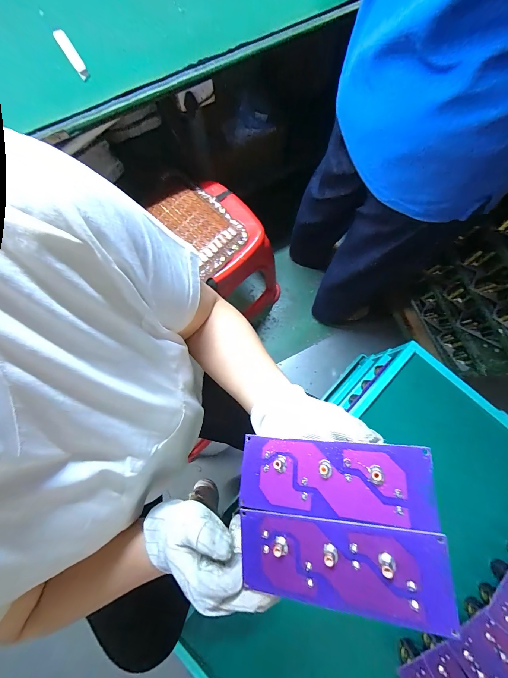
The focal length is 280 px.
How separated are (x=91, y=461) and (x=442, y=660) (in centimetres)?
76.3

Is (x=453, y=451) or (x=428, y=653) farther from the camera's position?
(x=453, y=451)

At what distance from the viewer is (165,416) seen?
0.845 feet

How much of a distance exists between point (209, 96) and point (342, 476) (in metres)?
0.851

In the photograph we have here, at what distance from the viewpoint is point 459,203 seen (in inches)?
16.29

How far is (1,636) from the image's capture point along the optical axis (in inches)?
11.04

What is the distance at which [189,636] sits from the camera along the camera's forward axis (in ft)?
1.888

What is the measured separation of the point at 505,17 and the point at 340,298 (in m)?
0.889

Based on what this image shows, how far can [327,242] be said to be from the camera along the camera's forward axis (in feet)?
3.240

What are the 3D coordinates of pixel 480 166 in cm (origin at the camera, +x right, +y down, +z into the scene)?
(29.9, -22.8, 36.6)

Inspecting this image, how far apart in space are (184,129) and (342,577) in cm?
150.2

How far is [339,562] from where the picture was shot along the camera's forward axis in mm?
188

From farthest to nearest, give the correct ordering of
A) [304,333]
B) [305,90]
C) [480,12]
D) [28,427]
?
[304,333]
[305,90]
[480,12]
[28,427]

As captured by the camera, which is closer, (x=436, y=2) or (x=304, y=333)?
(x=436, y=2)

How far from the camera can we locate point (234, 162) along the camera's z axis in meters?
1.206

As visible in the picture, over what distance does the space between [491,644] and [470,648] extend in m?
0.041

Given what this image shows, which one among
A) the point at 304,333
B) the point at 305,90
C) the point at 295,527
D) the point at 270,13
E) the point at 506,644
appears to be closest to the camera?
the point at 295,527

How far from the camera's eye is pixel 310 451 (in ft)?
0.715

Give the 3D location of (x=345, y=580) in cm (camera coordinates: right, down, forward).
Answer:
(6.1, 16.1, 18.4)

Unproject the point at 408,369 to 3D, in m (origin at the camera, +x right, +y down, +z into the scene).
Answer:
(0.402, 0.079, 0.724)

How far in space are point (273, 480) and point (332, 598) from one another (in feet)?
0.262

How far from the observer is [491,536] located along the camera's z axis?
25.09 inches

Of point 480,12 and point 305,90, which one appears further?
point 305,90
